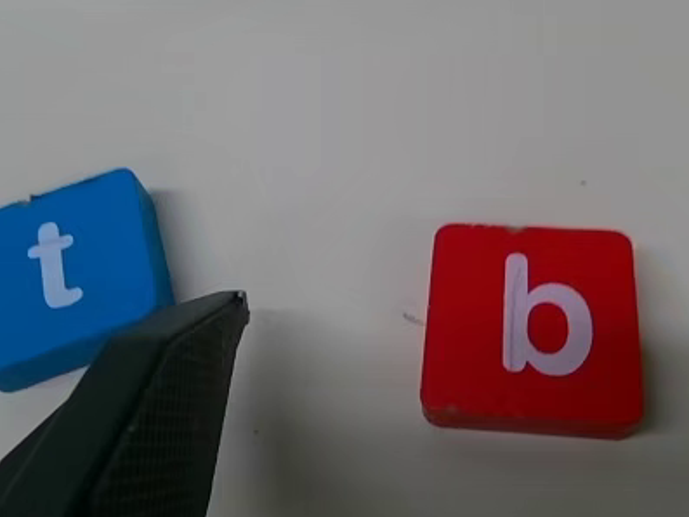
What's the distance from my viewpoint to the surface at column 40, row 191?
~13.6 centimetres.
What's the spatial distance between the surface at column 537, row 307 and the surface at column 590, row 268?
~1.1 centimetres.
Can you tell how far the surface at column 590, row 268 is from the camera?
~10.2 centimetres.
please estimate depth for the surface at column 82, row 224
~12.1 centimetres.
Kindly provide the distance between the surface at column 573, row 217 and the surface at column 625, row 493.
~4.7 centimetres.
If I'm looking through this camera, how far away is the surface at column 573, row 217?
~11.8 centimetres.
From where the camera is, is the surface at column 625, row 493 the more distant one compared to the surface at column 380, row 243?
No.
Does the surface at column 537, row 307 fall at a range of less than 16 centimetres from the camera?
Yes.
